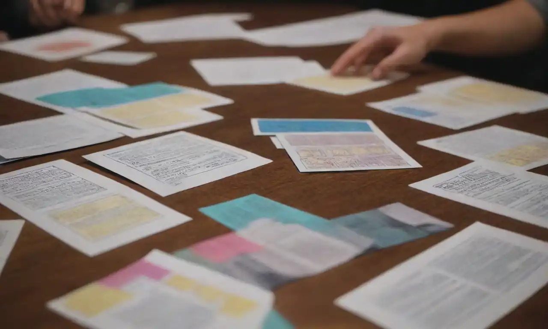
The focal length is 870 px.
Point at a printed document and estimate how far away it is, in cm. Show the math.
Position in the image: (176, 161)
Edge pixels: (85, 158), (271, 161)
Size in the image = sqrt((271 - 85)**2 + (161 - 158)**2) = 186 px
True size ~ 22.8 cm
Depth = focal length * true size / size in the image = 870 * 22.8 / 186 = 106.6 cm
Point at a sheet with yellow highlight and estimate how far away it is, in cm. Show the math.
Position in the image: (346, 82)
Edge pixels: (287, 82), (408, 74)
Size in the image = sqrt((408 - 287)**2 + (82 - 74)**2) = 121 px
True size ~ 20.0 cm
Depth = focal length * true size / size in the image = 870 * 20.0 / 121 = 143.8 cm
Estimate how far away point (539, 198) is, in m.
1.01
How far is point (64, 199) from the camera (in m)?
0.97
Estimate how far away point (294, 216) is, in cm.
95.6
